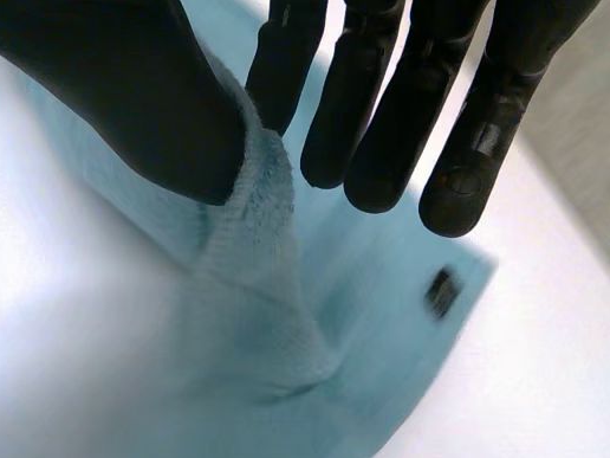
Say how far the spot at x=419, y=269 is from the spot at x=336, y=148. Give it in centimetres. Somewhere around 25.2 centimetres.
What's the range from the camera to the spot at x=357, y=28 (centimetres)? The camera is 13.8 centimetres from the spot at x=357, y=28.
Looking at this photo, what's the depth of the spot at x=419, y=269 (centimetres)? Looks like 37.9 centimetres.
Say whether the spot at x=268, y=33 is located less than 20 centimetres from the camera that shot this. yes
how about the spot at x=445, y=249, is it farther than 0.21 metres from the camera yes
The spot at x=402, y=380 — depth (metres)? The spot at x=402, y=380 sits about 0.321 metres away.
